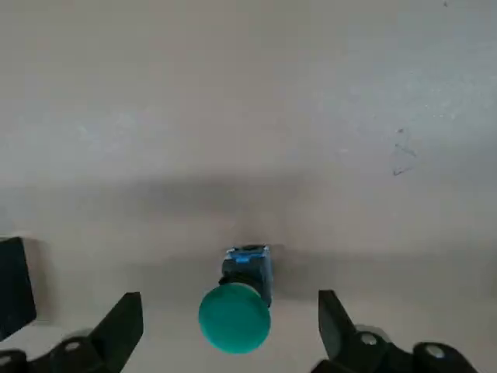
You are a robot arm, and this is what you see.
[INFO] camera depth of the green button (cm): 16
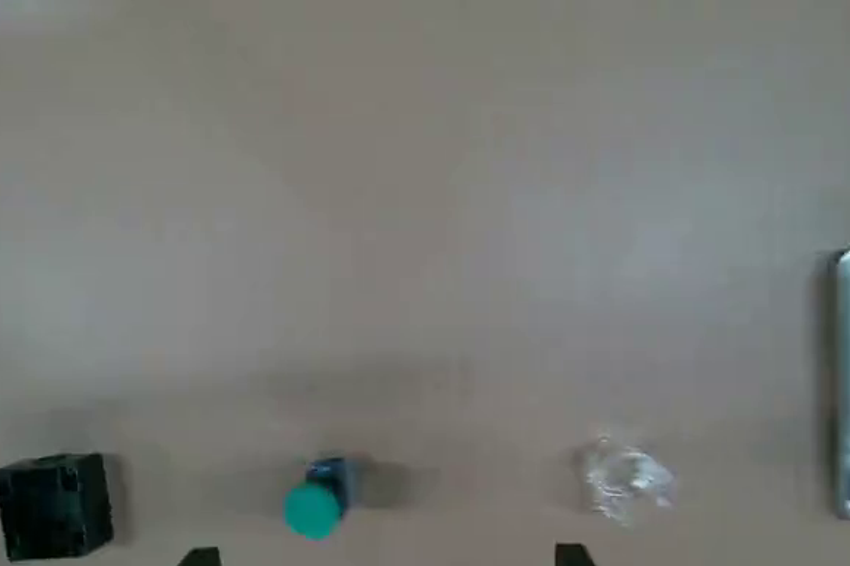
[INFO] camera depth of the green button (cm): 38
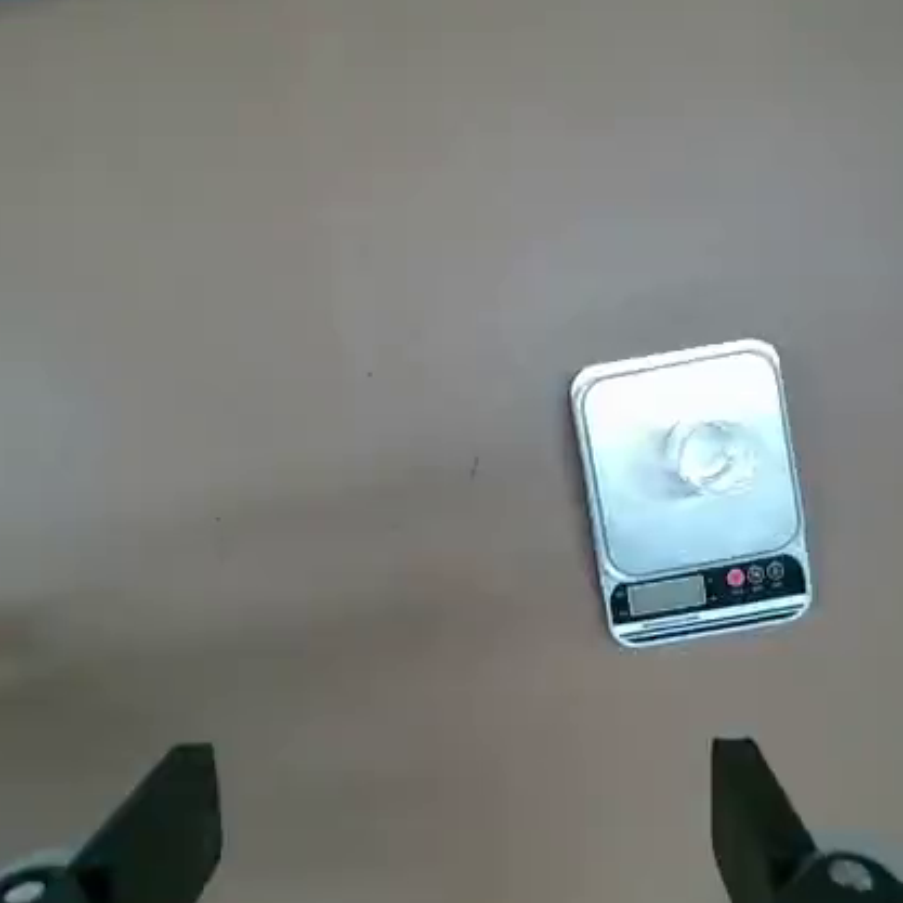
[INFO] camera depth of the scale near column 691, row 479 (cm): 57
